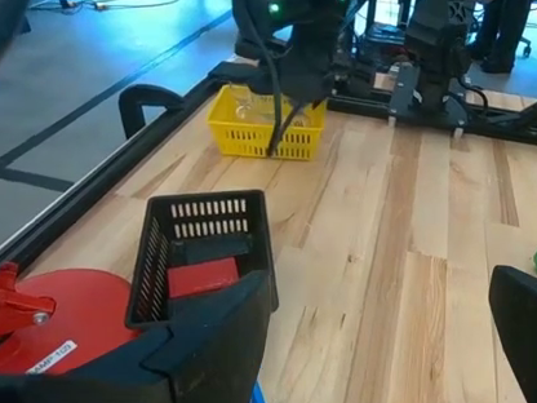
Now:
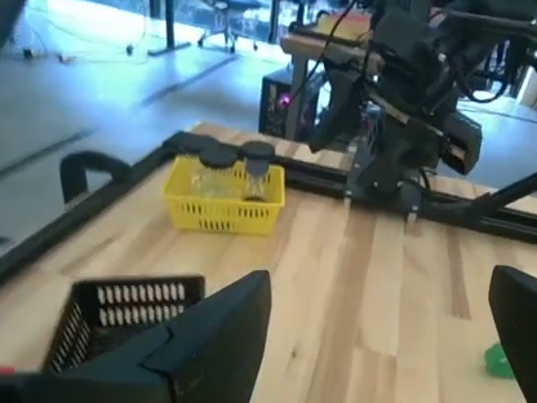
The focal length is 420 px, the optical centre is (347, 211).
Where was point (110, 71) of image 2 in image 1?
[144, 15]
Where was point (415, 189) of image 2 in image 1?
[459, 104]
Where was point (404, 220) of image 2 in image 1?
[450, 135]
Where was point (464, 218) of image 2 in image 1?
[511, 131]
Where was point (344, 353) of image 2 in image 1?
[396, 257]
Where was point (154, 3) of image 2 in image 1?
out of view
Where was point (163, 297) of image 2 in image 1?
[227, 211]
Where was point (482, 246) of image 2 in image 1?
[530, 157]
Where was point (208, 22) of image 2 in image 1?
out of view
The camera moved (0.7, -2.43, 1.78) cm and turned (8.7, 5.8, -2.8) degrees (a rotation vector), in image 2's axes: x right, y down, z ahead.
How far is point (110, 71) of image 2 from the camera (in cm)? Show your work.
Match in image 1: (144, 15)
Lens distortion: small
With the camera's turn undone = (144, 15) rotated by (-8.7, -5.8, 2.8) degrees = (111, 70)
Disparity in x = 111 - 110 = 1 px, too small to triangulate
Depth ≈ 358.3 cm
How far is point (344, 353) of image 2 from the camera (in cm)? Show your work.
Match in image 1: (396, 257)
Lens distortion: small
With the camera's turn undone = (396, 257) rotated by (-8.7, -5.8, 2.8) degrees = (350, 324)
Disparity in y = 324 - 353 = -29 px
Pixels from centre = 324 - 211 = 113 px
Depth = (focal length * move down - pixels from centre * move ahead) / disparity = (420 * (-2.43) - 113 * 1.78) / (-29) = (-1020.6 - 201.14) / (-29) = -1221.74 / (-29) = 42.1 cm
